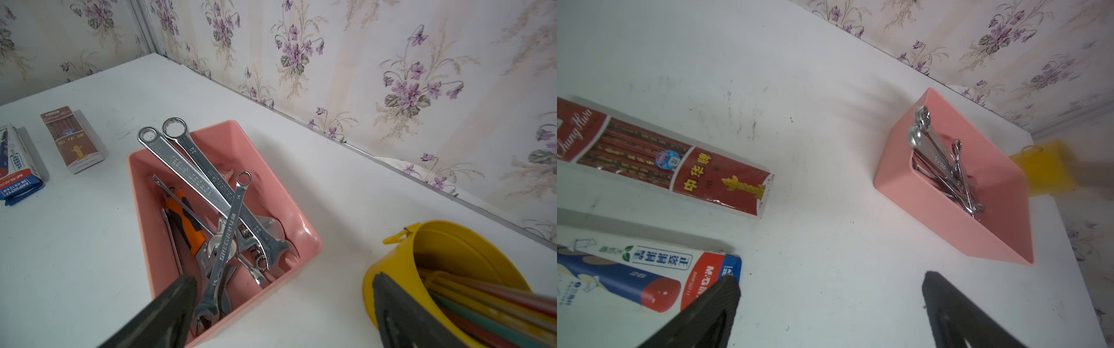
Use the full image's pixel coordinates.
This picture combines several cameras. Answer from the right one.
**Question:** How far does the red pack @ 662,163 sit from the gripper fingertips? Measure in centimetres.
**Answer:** 20.6 cm.

